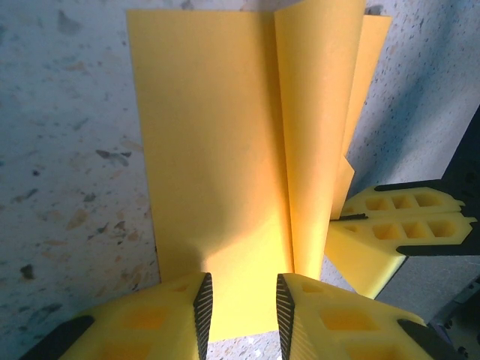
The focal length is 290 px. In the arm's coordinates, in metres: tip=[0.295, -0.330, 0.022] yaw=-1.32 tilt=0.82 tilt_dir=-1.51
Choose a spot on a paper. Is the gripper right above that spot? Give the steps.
Paper: pixel (208, 80)
Going straight down, the gripper lands at: (223, 269)
Error right in the picture ≈ 0.000 m
Error up in the picture ≈ 0.063 m
Picture right, in the arm's axes = (cos(yaw), sin(yaw)) = (cos(-1.32), sin(-1.32)) = (0.248, -0.969)
Picture up, in the arm's axes = (-sin(yaw), cos(yaw)) = (0.969, 0.248)
Move = error right × picture right + error up × picture up = 0.000 × (0.248, -0.969) + 0.063 × (0.969, 0.248) = (0.061, 0.016) m
Goal = tip + move = (0.295, -0.330) + (0.061, 0.016) = (0.356, -0.314) m
Distance to move = √(0.061² + 0.016²) = 0.063 m
Lined up (within 0.02 m)? 0.063 ≥ 0.02, so no
